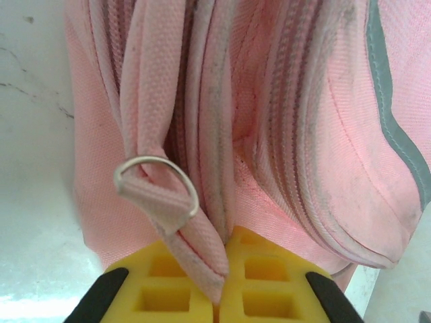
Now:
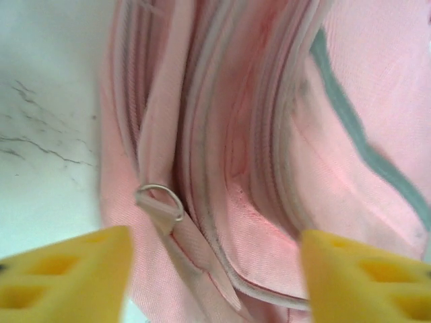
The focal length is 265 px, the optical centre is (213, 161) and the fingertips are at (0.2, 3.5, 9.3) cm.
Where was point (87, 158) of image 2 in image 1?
[20, 82]
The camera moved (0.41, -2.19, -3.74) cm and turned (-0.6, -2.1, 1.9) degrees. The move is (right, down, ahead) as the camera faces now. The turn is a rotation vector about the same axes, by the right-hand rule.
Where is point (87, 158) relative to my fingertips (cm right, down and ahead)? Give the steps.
Same point in image 1: (20, 82)
Lens distortion: small
Corrected for the turn = (20, 82) rotated by (0.6, 2.1, -1.9) degrees = (31, 87)
Disparity in y = 87 - 158 = -71 px
Pixels from centre = 87 - 161 = -74 px
Depth = (focal length · move down - pixels from centre · move ahead) / disparity = (265 · (-2.19) - (-74) · (-3.74)) / (-71) = (-580.35 - 276.76) / (-71) = -857.11 / (-71) = 12.1 cm
Right of the camera = (x - centre x) · depth / focal length = (87 - 213) · 12.1 / 265 = -5.8 cm
Down from the camera = (y - centre y) · depth / focal length = (158 - 161) · 12.1 / 265 = -0.1 cm
From the fingertips = (right, down, depth) - fingertips = (-5.8, -0.1, 12.1) - (0.2, 3.5, 9.3) = (-6.0, -3.6, 2.8) cm
Between the fingers? no
